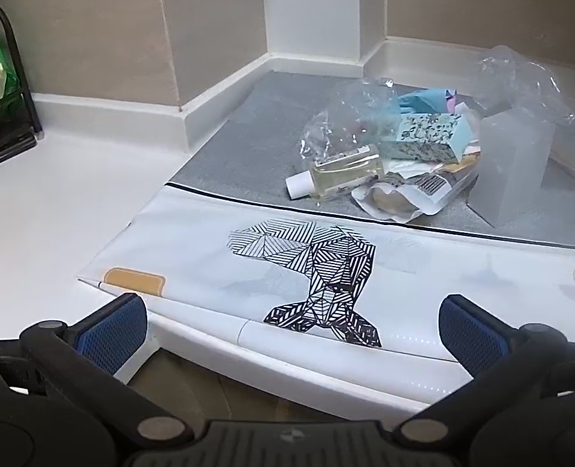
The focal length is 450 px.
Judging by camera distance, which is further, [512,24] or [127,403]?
[512,24]

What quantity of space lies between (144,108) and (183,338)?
323 millimetres

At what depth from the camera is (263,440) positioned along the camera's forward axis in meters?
0.060

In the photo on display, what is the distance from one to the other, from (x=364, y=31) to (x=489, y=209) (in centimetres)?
35.2

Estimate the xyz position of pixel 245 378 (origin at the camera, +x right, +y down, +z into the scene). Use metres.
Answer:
(-0.030, 0.105, 0.311)

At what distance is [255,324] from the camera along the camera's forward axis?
299 mm

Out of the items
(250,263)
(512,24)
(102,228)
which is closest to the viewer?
(250,263)

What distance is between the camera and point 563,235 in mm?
348

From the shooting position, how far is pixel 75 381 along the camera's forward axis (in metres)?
0.073

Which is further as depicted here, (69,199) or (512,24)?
(512,24)

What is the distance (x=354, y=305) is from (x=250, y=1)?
1.540 ft

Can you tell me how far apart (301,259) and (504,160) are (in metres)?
0.194

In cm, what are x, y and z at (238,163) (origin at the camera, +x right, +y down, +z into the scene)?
(-5.4, -7.5, 47.8)

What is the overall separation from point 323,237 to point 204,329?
0.415 ft

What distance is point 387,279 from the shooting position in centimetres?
32.5

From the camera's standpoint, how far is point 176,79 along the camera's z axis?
0.490 meters

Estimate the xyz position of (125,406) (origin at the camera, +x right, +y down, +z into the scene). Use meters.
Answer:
(-0.027, 0.029, 0.067)

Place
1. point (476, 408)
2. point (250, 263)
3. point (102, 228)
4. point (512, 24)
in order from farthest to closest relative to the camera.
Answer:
1. point (512, 24)
2. point (102, 228)
3. point (250, 263)
4. point (476, 408)

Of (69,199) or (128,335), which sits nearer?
(128,335)

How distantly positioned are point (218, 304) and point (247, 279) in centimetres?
3.0

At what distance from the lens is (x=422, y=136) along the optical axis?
1.328 ft

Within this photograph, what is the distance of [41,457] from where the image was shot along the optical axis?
51 millimetres

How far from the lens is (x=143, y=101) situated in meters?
0.525
